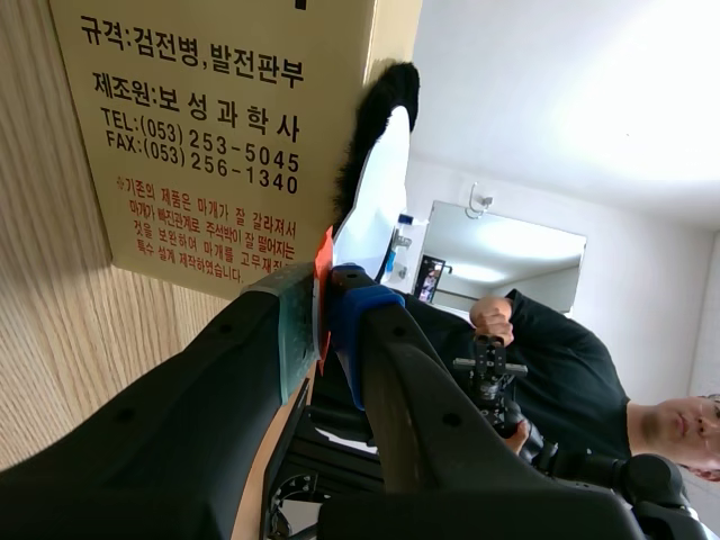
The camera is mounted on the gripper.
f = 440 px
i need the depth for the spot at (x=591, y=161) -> 79.3 inches
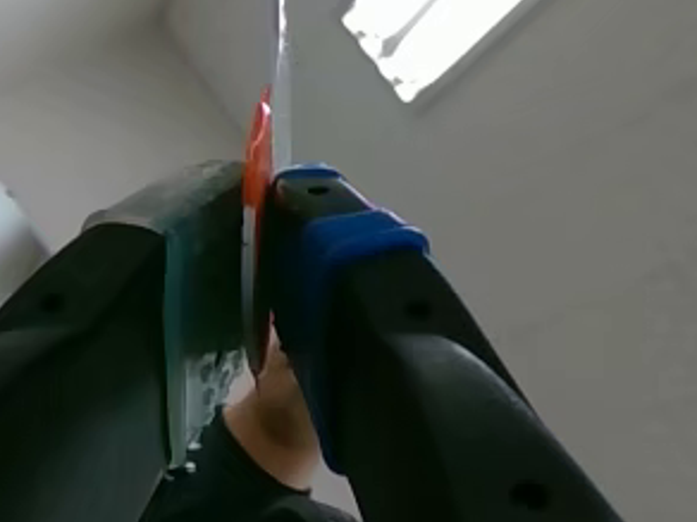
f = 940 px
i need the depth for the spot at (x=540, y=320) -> 86.0 inches
